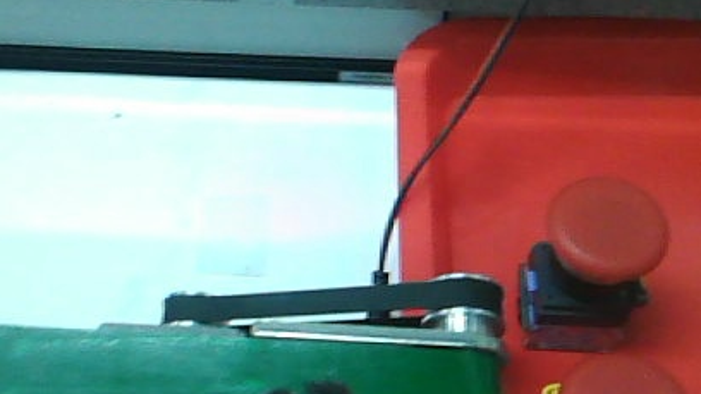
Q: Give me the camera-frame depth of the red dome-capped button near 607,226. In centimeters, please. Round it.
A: About 27 centimeters from the camera.
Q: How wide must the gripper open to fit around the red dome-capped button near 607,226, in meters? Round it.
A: It measures about 0.04 meters.
